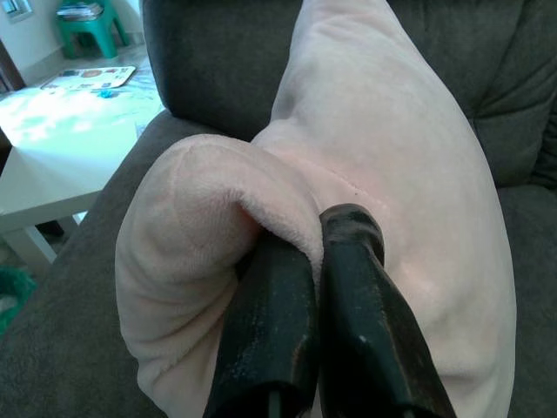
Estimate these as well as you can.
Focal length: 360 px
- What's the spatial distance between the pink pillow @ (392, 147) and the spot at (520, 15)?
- ~57.7 cm
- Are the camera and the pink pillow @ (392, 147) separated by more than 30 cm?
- no
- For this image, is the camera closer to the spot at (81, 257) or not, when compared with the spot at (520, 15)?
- yes
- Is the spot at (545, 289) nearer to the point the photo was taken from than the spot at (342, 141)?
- no
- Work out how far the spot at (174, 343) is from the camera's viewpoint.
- ~11.0 cm
